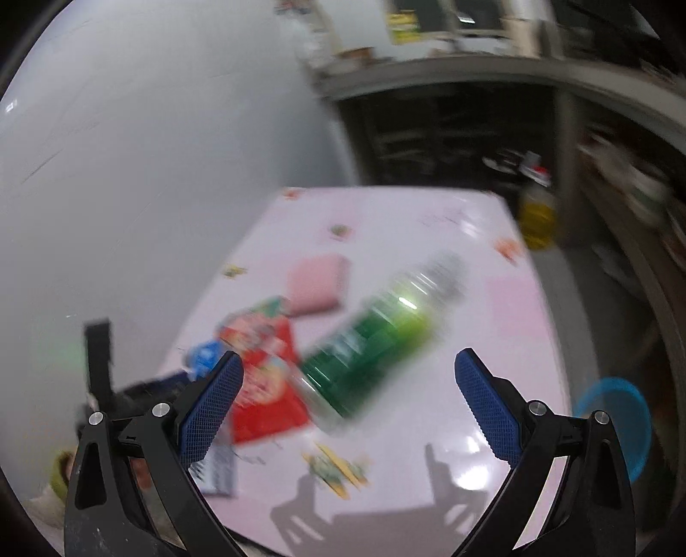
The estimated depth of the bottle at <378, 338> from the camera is 22.9 centimetres.
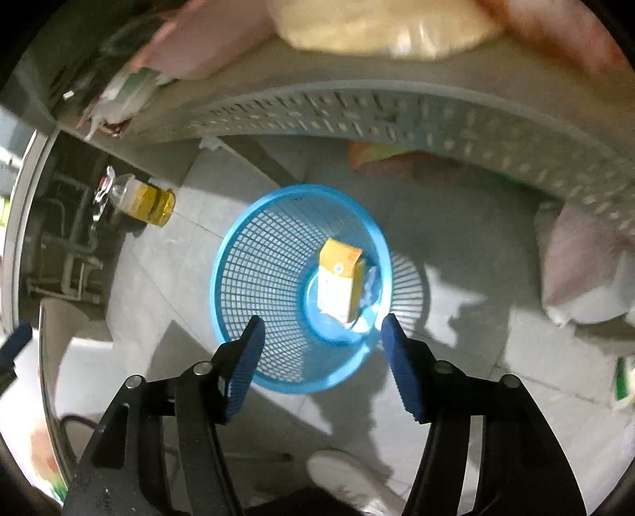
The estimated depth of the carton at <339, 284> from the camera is 40.1 centimetres.
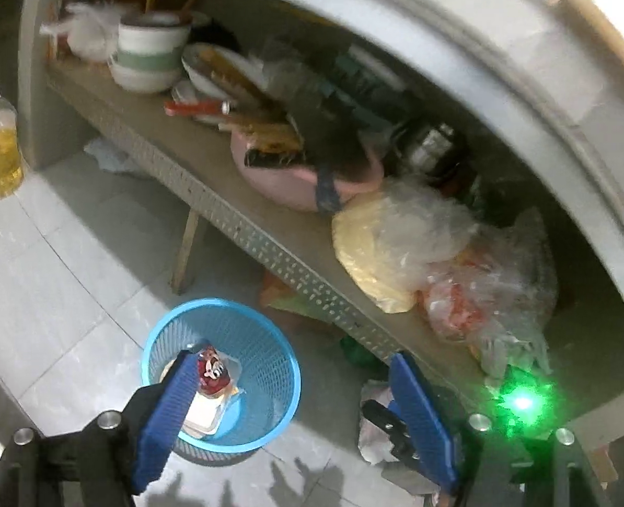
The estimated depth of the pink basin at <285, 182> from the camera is 44.1 centimetres.
